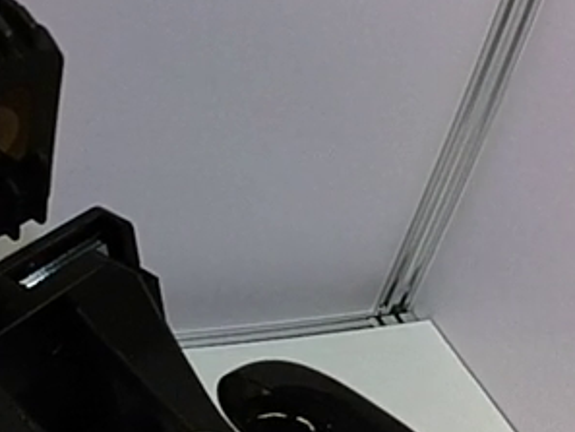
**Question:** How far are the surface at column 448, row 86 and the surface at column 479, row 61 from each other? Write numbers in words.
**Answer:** two inches

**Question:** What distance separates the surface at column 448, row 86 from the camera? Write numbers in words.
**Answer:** twenty-eight inches

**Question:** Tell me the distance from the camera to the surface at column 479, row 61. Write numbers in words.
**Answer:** twenty-eight inches

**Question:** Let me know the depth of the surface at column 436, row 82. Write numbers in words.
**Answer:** twenty-eight inches

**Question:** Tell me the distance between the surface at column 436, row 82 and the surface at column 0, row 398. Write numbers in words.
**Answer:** twenty-five inches

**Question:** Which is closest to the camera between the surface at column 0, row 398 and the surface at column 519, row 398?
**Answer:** the surface at column 0, row 398

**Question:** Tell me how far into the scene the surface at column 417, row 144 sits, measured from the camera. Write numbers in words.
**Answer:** twenty-nine inches

